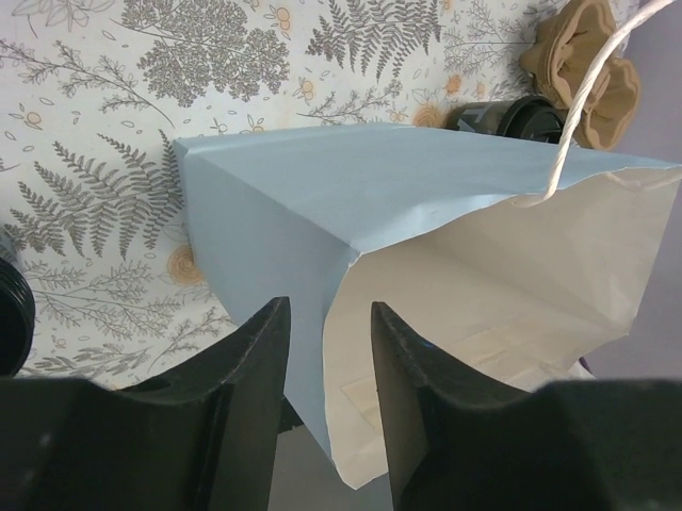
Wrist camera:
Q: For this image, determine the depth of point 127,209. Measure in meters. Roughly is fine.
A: Maybe 0.33 meters.
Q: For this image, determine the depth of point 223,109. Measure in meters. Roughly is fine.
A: Maybe 0.34 meters.
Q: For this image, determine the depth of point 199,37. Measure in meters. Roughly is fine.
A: Maybe 0.32 meters.
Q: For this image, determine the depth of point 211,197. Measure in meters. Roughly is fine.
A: Maybe 0.27 meters.
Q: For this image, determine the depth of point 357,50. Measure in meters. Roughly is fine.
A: Maybe 0.39 meters.
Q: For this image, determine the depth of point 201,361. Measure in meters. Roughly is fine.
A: Maybe 0.09 meters.
